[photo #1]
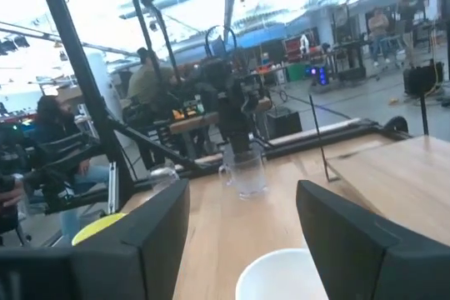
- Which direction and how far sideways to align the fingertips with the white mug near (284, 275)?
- 4.7 cm to the right
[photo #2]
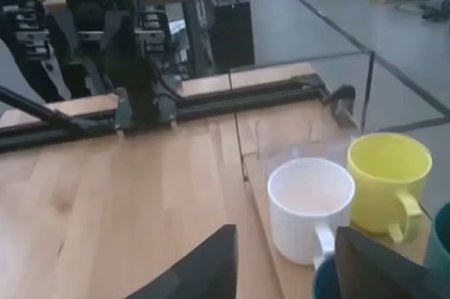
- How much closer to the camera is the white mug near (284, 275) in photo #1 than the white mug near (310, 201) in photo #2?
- 10.7 cm
